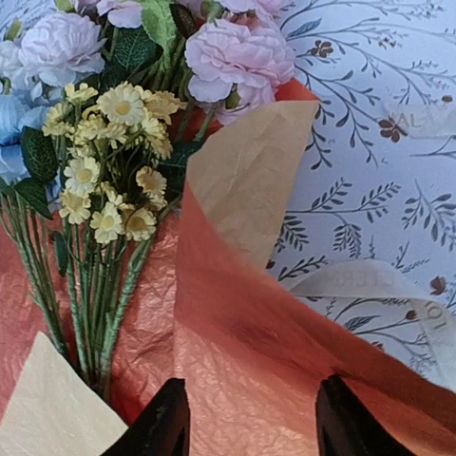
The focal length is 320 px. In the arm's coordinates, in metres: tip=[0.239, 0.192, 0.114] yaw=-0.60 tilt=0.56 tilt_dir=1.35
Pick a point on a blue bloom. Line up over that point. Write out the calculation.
Blue bloom: at (3, 113)
Where the gripper would land: (289, 320)
Gap right in the picture ~ -0.176 m
Gap up in the picture ~ 0.137 m
Picture right, in the arm's axes = (cos(yaw), sin(yaw)) = (cos(-0.60), sin(-0.60)) = (0.825, -0.565)
Picture up, in the arm's axes = (-sin(yaw), cos(yaw)) = (0.565, 0.825)
Move = gap right * picture right + gap up * picture up = -0.176 * (0.825, -0.565) + 0.137 * (0.565, 0.825) = (-0.068, 0.212) m
Target = tip + move = (0.239, 0.192) + (-0.068, 0.212) = (0.171, 0.404) m
Length of the move = sqrt((-0.068)**2 + 0.212**2) = 0.223 m
Lined up before moving (within 0.02 m)? 0.223 >= 0.02, so no
